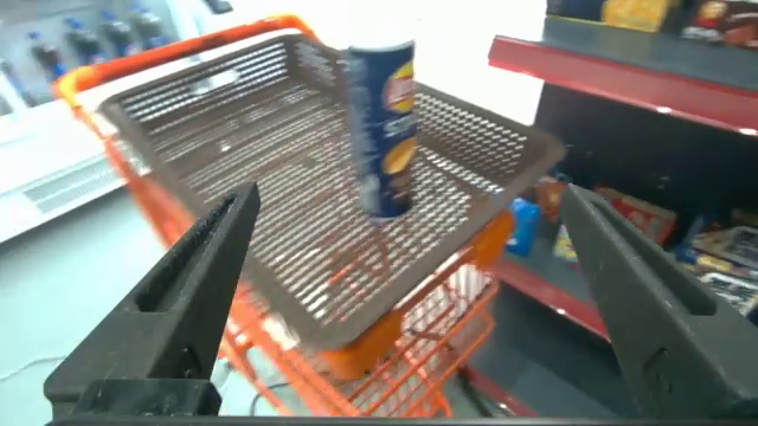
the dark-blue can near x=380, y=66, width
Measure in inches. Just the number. 2.6
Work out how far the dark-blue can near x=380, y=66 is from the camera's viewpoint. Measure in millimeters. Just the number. 327
